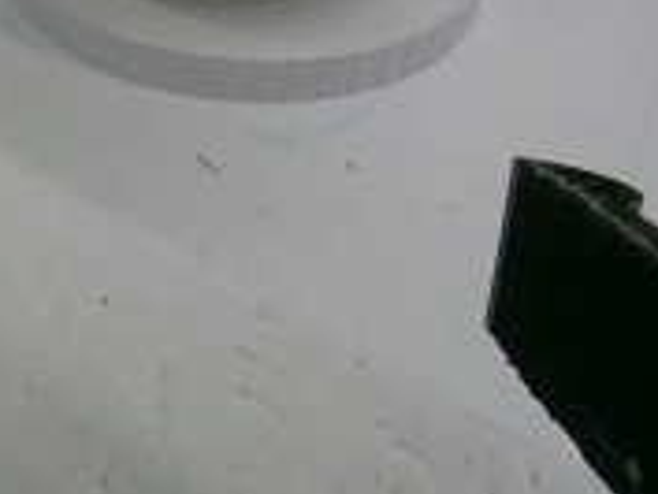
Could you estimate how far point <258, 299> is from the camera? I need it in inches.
about 7.6 in
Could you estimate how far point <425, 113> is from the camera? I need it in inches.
about 9.8 in
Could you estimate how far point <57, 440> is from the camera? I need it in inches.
about 6.2 in
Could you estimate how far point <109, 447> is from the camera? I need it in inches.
about 6.3 in
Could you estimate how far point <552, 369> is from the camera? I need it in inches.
about 4.2 in
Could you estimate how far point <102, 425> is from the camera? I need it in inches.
about 6.4 in
